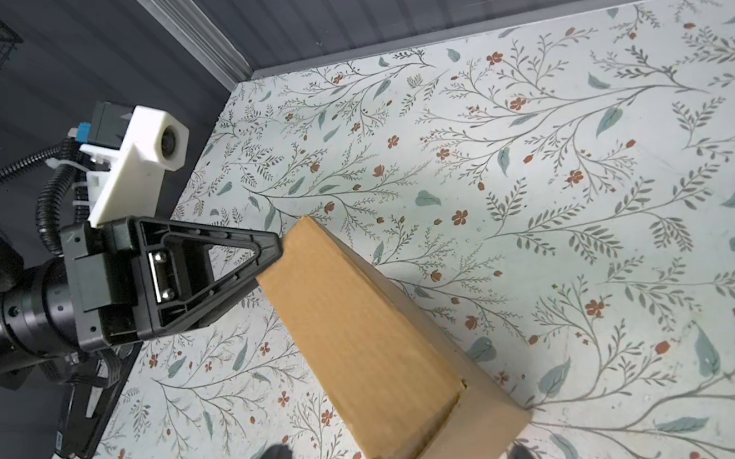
larger camera distance the surface at x=386, y=167 or the surface at x=339, y=408: the surface at x=386, y=167
the surface at x=365, y=204 range from camera: 0.442 m
the surface at x=433, y=28 observed depth: 0.542 m
